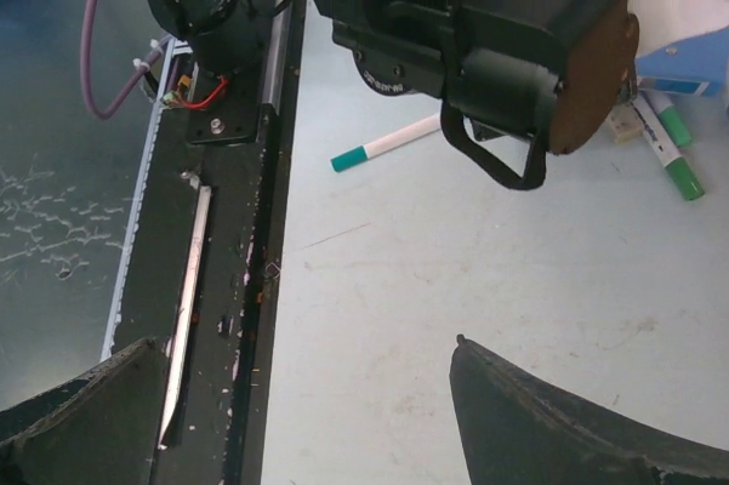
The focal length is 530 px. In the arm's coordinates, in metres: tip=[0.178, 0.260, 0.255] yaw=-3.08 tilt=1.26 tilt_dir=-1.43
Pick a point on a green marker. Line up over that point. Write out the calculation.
Green marker: pixel (661, 103)
Going straight down, the gripper lands at: (395, 433)
Error right in the image ~ 0.216 m
Error up in the image ~ 0.231 m
Image right, in the arm's axes = (cos(yaw), sin(yaw)) = (cos(-3.08), sin(-3.08)) = (-0.998, -0.062)
Image up, in the arm's axes = (-sin(yaw), cos(yaw)) = (0.062, -0.998)
Move = error right * image right + error up * image up = 0.216 * (-0.998, -0.062) + 0.231 * (0.062, -0.998) = (-0.201, -0.244) m
New position = tip + move = (0.178, 0.260) + (-0.201, -0.244) = (-0.023, 0.016) m
Length of the move = sqrt((-0.201)**2 + (-0.244)**2) = 0.316 m
Lined up to begin with (within 0.02 m)? 0.316 >= 0.02, so no
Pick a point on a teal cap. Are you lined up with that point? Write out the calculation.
Teal cap: pixel (354, 157)
Going straight down, the gripper lands at: (395, 433)
Error right in the image ~ -0.019 m
Error up in the image ~ 0.229 m
Image right, in the arm's axes = (cos(yaw), sin(yaw)) = (cos(-3.08), sin(-3.08)) = (-0.998, -0.062)
Image up, in the arm's axes = (-sin(yaw), cos(yaw)) = (0.062, -0.998)
Move = error right * image right + error up * image up = -0.019 * (-0.998, -0.062) + 0.229 * (0.062, -0.998) = (0.033, -0.227) m
New position = tip + move = (0.178, 0.260) + (0.033, -0.227) = (0.211, 0.033) m
Length of the move = sqrt(0.033**2 + (-0.227)**2) = 0.229 m
Lined up (within 0.02 m)? 0.229 >= 0.02, so no
